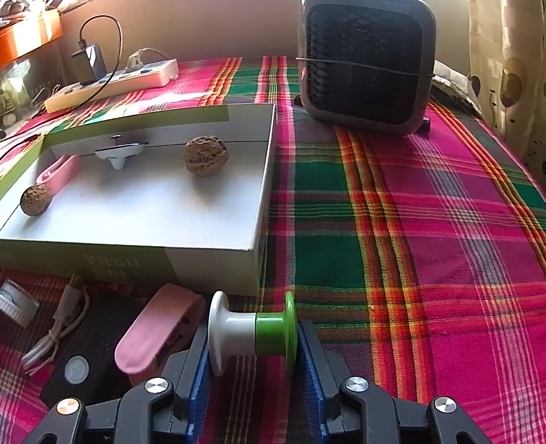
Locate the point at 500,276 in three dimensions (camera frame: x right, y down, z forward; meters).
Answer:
(0.140, 0.029, 0.142)

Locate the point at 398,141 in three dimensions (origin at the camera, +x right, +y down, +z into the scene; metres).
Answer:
(0.114, -0.075, 0.248)

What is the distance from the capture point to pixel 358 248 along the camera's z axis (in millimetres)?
161

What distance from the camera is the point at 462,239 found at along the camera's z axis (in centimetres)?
16.4

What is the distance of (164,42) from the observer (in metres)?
0.514

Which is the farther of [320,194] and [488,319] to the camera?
[320,194]

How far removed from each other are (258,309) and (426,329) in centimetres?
8.3

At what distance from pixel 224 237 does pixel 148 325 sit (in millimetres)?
72

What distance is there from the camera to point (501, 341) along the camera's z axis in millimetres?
114

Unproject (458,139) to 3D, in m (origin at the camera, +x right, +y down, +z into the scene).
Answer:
(0.195, -0.091, 0.263)

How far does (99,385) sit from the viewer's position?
0.295 ft

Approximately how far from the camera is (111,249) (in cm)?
12.1

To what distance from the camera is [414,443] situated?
0.194 feet

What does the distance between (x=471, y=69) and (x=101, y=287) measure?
22.04 inches

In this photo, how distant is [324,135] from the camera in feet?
0.821

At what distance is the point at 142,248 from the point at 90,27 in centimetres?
67.0

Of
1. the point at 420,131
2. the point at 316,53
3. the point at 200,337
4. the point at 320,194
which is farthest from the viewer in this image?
the point at 420,131

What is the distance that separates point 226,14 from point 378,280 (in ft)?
1.843

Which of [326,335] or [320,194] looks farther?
[320,194]

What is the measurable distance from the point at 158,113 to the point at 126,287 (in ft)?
0.494

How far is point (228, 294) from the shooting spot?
142 mm

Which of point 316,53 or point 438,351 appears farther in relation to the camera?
point 316,53

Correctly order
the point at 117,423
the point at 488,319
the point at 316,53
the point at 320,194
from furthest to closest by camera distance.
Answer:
the point at 316,53, the point at 320,194, the point at 488,319, the point at 117,423
